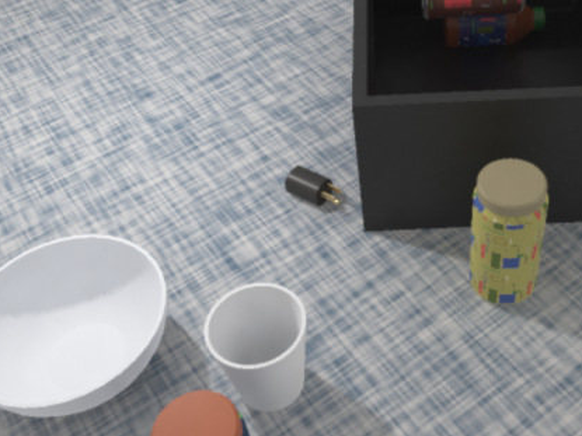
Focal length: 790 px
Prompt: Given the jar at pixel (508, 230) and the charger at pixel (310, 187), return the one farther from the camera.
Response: The charger

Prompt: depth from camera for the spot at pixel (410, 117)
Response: About 69.9 centimetres

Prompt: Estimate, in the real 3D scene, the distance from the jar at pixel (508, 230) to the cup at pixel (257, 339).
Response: About 24.2 centimetres

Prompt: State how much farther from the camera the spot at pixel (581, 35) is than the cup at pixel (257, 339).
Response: About 27.2 centimetres

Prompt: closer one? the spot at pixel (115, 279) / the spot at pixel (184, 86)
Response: The spot at pixel (115, 279)

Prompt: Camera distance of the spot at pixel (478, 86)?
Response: About 94.7 centimetres

